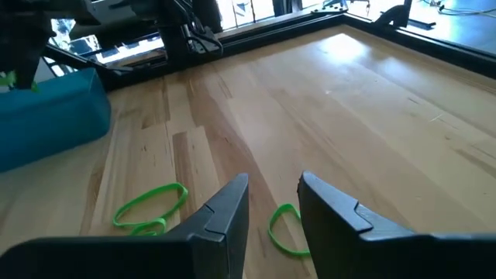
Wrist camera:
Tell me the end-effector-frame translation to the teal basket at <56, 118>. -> Left 26.9 centimetres, down 3.3 centimetres, forward 21.9 centimetres.
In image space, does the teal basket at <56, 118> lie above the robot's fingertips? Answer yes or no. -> Yes.
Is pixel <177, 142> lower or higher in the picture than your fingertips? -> Higher.
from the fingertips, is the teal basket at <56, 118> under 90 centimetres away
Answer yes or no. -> Yes.
